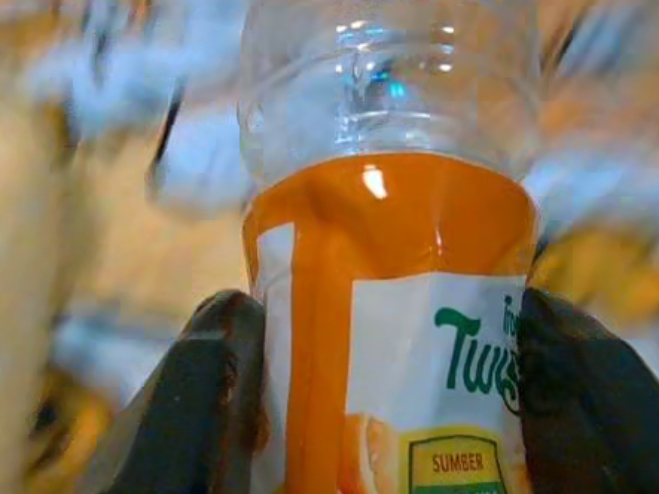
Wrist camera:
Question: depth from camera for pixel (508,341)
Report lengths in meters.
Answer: Estimated at 0.086 meters.

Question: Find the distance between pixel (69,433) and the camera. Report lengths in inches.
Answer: Close to 8.0 inches.

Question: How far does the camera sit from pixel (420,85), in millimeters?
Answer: The depth is 107 millimeters.

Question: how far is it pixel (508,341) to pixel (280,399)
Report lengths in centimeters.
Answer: Best guess: 3.4 centimeters.

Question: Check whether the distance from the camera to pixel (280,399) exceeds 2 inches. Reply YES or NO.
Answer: YES

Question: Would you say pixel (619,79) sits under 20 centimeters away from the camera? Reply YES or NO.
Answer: NO

